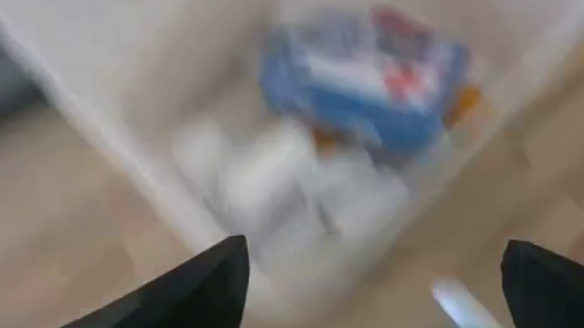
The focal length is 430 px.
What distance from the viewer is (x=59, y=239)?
42.3 cm

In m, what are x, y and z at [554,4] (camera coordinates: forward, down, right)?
(0.361, -0.143, 0.234)

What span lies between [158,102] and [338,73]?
0.183 m

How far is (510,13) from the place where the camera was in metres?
0.401

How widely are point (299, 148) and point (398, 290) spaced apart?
159 millimetres

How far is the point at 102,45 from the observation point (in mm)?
355

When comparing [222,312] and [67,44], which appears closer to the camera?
[222,312]

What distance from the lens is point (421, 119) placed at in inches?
13.32

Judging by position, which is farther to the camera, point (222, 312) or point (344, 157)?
point (344, 157)

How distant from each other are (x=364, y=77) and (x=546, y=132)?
23.0cm

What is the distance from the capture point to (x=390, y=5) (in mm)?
508

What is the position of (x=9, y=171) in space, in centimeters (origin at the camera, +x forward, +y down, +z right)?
(45.6, 0.9, -28.0)

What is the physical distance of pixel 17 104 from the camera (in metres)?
0.488

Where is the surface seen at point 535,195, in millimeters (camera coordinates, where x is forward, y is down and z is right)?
(407, 32, 247)

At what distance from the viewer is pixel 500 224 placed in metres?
0.397

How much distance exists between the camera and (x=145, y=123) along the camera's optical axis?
1.440 feet

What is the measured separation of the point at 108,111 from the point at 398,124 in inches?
9.94

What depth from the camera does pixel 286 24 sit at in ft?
1.631

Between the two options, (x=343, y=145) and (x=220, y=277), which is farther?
(x=343, y=145)

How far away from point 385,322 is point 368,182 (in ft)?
0.432

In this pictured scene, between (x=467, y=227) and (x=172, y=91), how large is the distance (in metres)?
0.319
